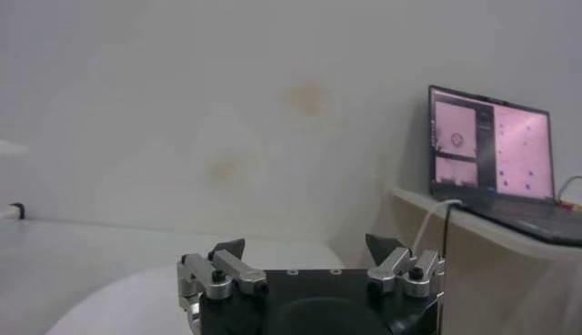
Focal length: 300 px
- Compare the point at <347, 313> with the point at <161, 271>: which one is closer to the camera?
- Out of the point at <347, 313> and the point at <161, 271>, closest to the camera is the point at <347, 313>.
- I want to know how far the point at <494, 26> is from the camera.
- Relative to the camera, the point at <494, 26> sits at a depth of 31.7 inches.
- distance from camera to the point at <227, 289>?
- The camera is separated from the point at <227, 289> by 5.6 inches.
